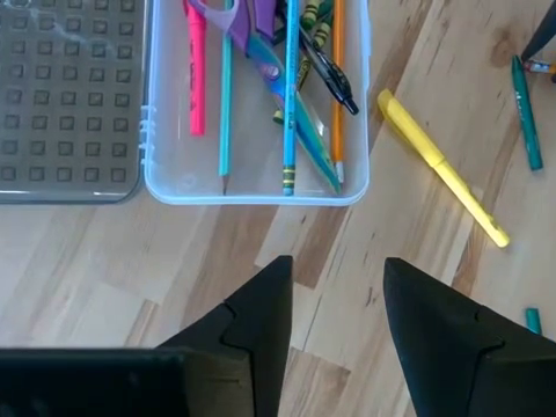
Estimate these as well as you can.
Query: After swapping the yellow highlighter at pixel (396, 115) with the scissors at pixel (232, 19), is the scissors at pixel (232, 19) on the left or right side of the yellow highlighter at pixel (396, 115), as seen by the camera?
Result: Right
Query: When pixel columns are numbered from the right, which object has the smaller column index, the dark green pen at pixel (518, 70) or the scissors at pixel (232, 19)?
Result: The dark green pen
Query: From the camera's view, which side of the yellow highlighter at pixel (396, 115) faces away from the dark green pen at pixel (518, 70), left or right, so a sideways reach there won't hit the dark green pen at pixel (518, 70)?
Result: Left
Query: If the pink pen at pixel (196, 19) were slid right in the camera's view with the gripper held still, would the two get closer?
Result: Yes
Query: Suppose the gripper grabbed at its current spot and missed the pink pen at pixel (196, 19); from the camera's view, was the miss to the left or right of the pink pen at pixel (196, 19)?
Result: Right
